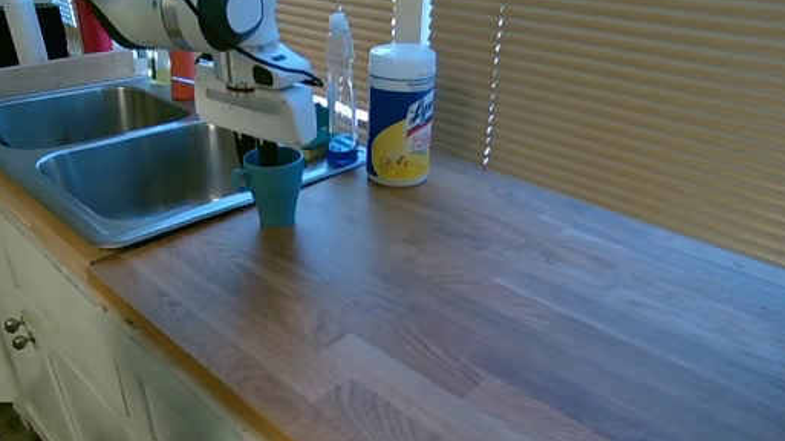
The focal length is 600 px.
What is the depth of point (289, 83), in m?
0.731
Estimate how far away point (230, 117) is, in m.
0.825
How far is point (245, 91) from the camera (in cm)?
77.0
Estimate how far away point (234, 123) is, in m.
0.824
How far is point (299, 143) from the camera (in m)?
0.767
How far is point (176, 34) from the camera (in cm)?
64.8
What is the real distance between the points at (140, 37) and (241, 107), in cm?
16.4
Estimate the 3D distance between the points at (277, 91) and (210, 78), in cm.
13.2
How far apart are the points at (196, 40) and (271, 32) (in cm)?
12.5
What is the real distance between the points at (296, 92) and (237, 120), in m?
0.115
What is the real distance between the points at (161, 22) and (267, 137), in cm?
20.0
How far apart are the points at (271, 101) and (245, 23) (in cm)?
11.9
